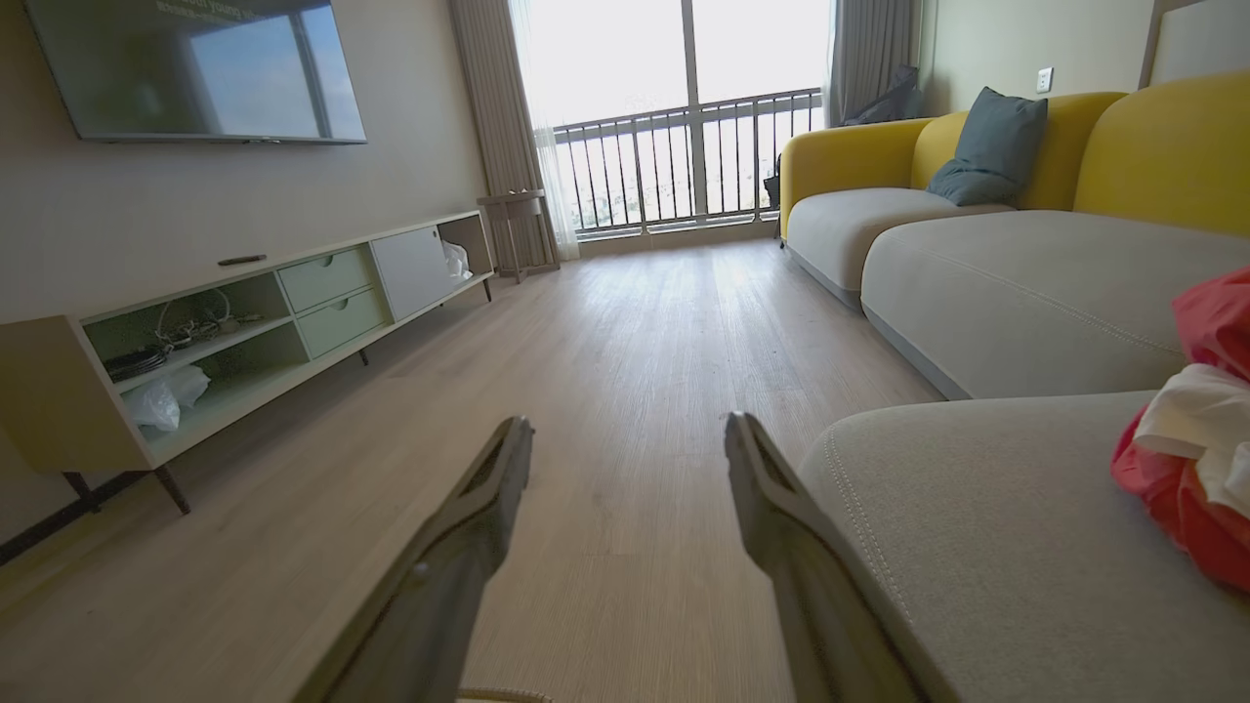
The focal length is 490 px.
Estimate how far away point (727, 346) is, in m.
1.559
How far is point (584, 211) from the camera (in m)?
3.551
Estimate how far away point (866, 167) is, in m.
2.279
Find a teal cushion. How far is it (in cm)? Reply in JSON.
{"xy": [982, 177], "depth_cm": 142.1}
